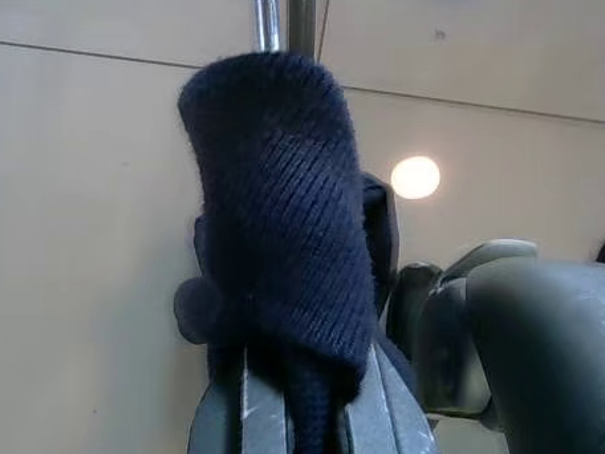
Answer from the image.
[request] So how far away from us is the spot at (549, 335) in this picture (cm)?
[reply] Approximately 20.5 cm.
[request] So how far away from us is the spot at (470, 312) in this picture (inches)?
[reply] Approximately 11.0 in.
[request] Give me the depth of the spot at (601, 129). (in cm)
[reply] Approximately 65.7 cm.
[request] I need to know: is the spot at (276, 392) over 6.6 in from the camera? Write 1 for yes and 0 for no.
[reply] 0
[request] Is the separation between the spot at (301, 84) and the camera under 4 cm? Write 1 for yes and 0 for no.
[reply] 0
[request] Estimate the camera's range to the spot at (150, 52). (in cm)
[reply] Approximately 70.7 cm.
